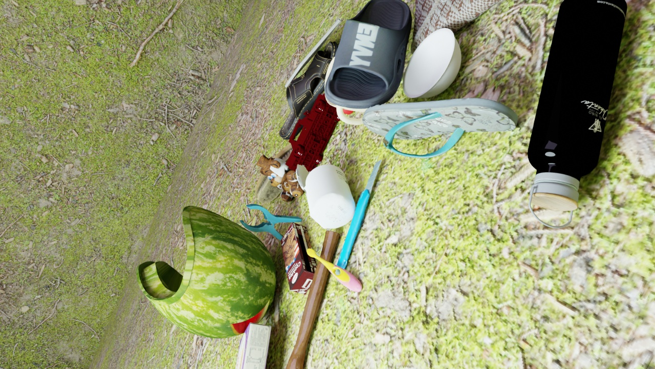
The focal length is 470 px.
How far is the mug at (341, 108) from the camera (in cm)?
83.2
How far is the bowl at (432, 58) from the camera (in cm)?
69.9
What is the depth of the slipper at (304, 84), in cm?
114.0
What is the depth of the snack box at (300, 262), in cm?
88.5
